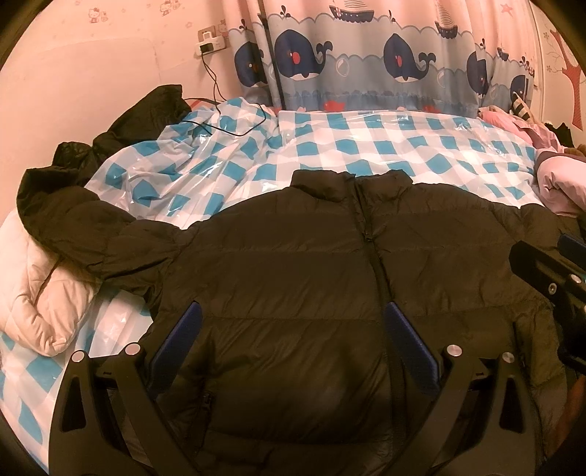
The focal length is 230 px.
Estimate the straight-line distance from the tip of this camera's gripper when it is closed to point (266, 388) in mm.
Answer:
82

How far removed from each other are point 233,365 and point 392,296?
160 millimetres

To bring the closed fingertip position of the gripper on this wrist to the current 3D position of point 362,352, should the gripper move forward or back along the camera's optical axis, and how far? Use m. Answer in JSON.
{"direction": "forward", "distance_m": 0.024}

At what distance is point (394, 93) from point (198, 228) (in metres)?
0.93

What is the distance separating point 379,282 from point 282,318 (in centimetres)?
10.6

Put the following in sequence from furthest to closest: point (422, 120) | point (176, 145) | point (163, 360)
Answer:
1. point (422, 120)
2. point (176, 145)
3. point (163, 360)

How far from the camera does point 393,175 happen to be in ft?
1.31

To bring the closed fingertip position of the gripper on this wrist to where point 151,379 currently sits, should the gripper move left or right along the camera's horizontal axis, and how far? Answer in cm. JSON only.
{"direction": "left", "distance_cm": 4.8}

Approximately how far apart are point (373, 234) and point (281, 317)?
0.19 m

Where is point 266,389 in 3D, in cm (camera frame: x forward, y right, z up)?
(14.1, -1.8, -11.5)

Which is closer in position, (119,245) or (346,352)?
(346,352)

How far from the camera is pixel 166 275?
0.730 feet

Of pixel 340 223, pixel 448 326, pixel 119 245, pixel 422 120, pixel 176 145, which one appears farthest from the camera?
pixel 422 120

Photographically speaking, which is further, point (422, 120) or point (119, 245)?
point (422, 120)

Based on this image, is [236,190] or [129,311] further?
[236,190]

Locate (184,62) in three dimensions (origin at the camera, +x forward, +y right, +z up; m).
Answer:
(0.758, -0.520, 0.857)

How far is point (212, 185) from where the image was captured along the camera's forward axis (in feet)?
1.50

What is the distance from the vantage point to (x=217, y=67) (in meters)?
0.79

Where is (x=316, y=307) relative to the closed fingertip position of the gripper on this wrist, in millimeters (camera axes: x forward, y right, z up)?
(63, 23, -28)

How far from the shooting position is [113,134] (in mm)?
418

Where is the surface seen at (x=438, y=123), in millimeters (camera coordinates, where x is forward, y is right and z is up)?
(555, 487, 379)

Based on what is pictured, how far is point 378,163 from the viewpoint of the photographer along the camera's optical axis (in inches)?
19.54

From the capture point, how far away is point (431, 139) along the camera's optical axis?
51.8cm

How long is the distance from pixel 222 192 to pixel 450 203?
0.44 m

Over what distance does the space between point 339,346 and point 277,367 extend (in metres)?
0.05

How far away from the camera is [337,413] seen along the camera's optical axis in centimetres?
12.1

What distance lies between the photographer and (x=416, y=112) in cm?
58.8
